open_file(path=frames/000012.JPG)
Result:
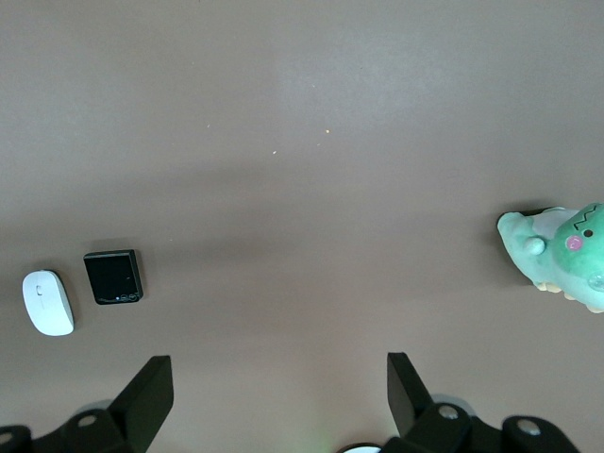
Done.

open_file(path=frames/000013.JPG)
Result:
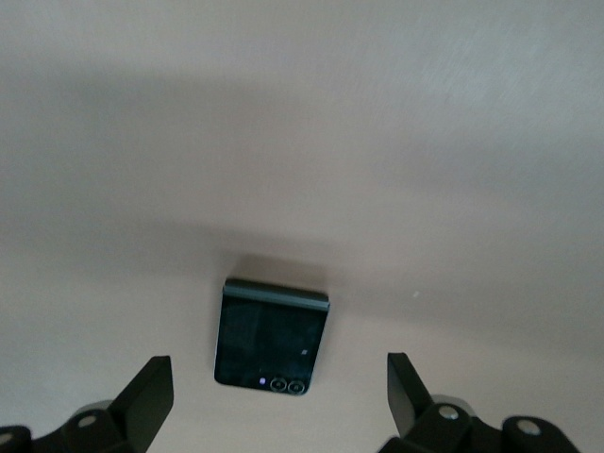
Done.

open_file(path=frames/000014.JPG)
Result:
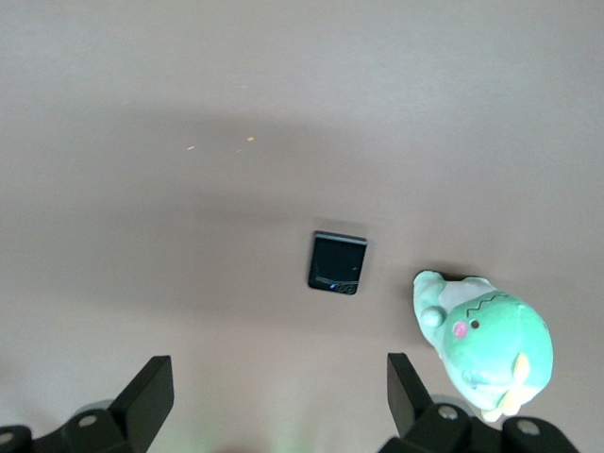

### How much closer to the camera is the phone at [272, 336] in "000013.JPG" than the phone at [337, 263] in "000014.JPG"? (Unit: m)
0.261 m

